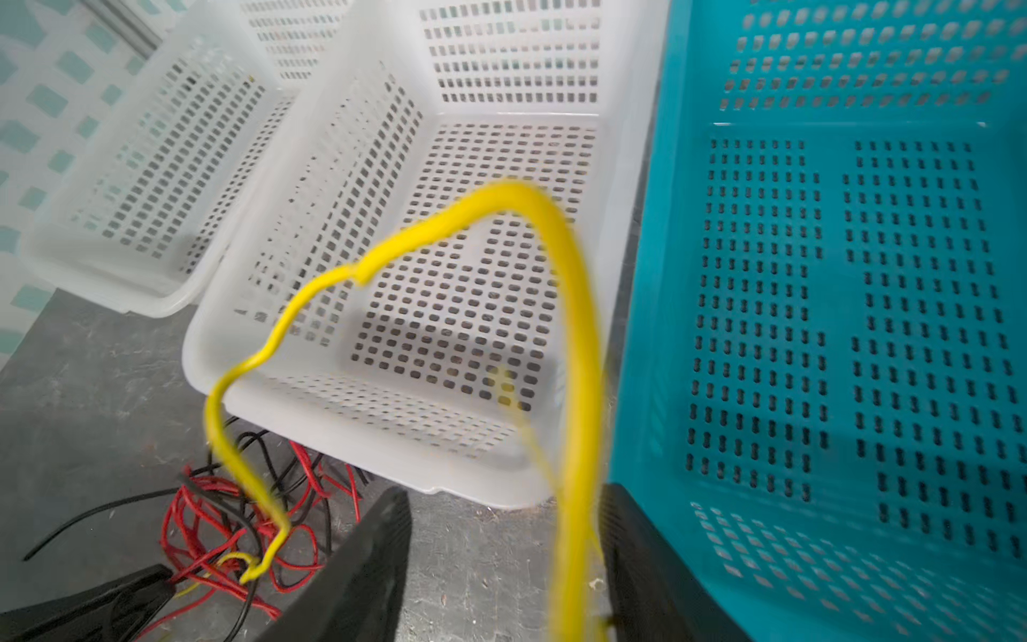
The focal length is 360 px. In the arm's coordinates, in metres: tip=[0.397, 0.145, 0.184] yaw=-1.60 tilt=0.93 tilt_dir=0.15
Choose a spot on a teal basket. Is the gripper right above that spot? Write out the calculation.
Teal basket: pixel (833, 333)
Going straight down, the gripper lands at: (543, 507)
Gap right in the image ≈ 0.185 m
Gap up in the image ≈ 0.097 m
Image right, in the arm's axes = (cos(yaw), sin(yaw)) = (cos(-1.60), sin(-1.60)) = (-0.029, -1.000)
Image up, in the arm's axes = (-sin(yaw), cos(yaw)) = (1.000, -0.029)
Move = gap right × image right + gap up × image up = 0.185 × (-0.029, -1.000) + 0.097 × (1.000, -0.029) = (0.092, -0.188) m
Goal = tip + move = (0.397, 0.145) + (0.092, -0.188) = (0.489, -0.043) m
Distance to move = √(0.092² + (-0.188)²) = 0.209 m
Lined up (within 0.02 m)? 0.209 ≥ 0.02, so no
